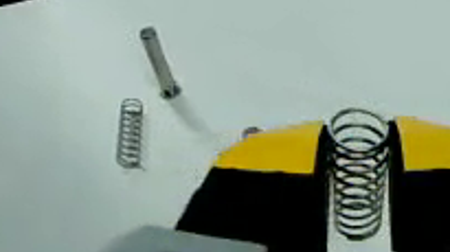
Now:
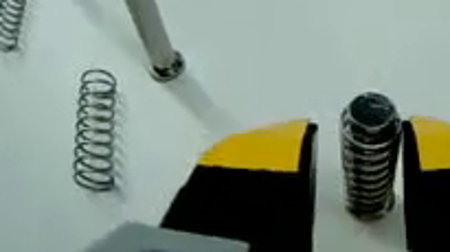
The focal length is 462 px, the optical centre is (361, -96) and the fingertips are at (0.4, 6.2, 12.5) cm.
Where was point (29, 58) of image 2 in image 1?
[151, 174]
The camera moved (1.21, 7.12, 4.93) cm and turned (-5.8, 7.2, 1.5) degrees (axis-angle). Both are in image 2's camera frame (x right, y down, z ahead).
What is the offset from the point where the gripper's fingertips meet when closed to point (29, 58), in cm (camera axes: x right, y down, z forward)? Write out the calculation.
Match in image 1: (151, 174)
Lens distortion: too large to triangulate
Depth by eye: about 17.5 cm
Right of the camera: about -16.3 cm
Down from the camera: about 7.6 cm
Offset = (right, down, depth) - fingertips = (-16.3, 7.6, 17.5) - (0.4, 6.2, 12.5) = (-16.7, 1.4, 5.0) cm
Between the fingers? no
